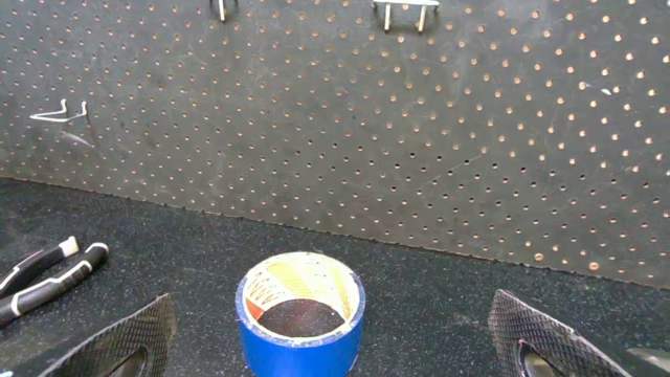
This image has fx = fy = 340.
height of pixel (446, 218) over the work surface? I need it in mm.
41
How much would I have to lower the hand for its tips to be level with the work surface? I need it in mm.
160
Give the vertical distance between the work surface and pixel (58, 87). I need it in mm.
130
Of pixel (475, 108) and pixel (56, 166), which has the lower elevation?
pixel (56, 166)
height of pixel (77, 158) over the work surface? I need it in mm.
42
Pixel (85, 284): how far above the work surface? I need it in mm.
0
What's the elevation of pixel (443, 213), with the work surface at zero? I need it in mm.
46
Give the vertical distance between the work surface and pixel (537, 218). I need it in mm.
56
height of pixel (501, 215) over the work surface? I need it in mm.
53
